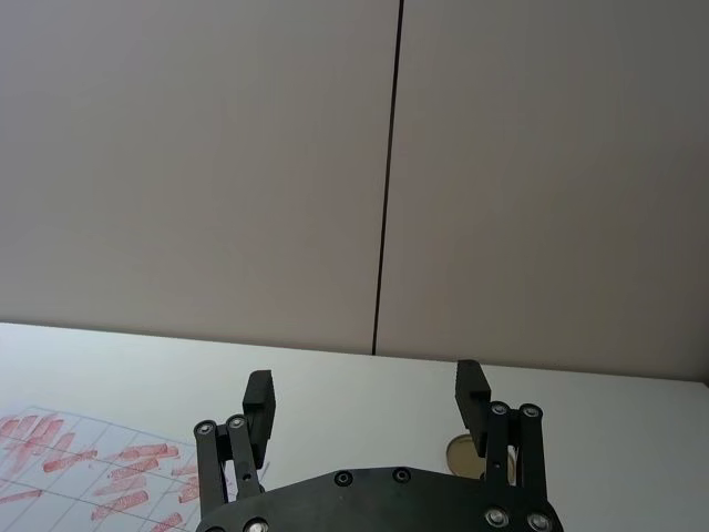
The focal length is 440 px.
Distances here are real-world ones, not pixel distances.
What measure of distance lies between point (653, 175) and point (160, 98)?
1.739ft

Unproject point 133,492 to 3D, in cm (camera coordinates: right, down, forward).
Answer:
(-18.9, 19.6, 37.4)

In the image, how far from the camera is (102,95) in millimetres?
465

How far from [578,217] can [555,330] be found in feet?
0.494

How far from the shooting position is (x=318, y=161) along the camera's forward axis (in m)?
0.479

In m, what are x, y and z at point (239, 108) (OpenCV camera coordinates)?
(-0.119, -0.168, 0.460)

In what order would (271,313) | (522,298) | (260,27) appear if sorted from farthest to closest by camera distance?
(271,313), (522,298), (260,27)

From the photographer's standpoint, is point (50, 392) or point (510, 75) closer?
point (510, 75)

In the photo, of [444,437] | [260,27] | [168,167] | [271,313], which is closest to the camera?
[260,27]

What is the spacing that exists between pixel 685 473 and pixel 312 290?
437 mm

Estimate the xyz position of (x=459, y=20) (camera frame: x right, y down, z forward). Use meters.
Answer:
(0.101, -0.233, 0.410)

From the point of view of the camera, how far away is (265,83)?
0.448m

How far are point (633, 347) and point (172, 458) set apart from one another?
1.811ft

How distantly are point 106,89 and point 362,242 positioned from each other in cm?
32.3

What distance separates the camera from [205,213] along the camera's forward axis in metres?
0.514

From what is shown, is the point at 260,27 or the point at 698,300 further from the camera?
the point at 698,300

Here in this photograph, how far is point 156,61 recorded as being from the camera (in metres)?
0.446

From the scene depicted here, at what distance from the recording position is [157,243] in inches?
21.08

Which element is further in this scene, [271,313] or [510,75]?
[271,313]

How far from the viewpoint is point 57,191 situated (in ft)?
1.693

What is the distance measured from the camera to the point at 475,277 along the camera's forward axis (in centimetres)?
52.4

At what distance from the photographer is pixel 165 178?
0.500 metres

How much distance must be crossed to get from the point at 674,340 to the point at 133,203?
0.686 m
